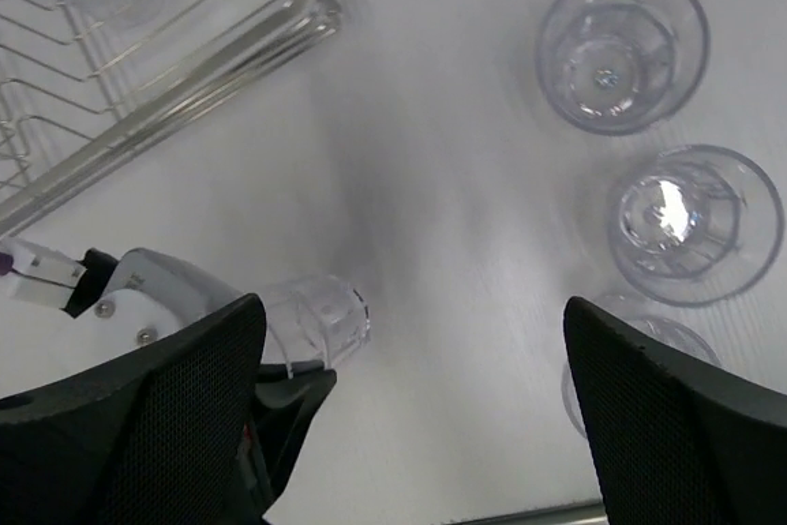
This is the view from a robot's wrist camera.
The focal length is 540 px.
How far is the rack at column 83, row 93 beyond where the jaws currently end, along the gripper axis (millimeters)? Return JSON.
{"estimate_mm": 301}
Relative to my fingertips, how far to the side is the rack (millimeters)? Return JSON. Positive means right.
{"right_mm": -282}
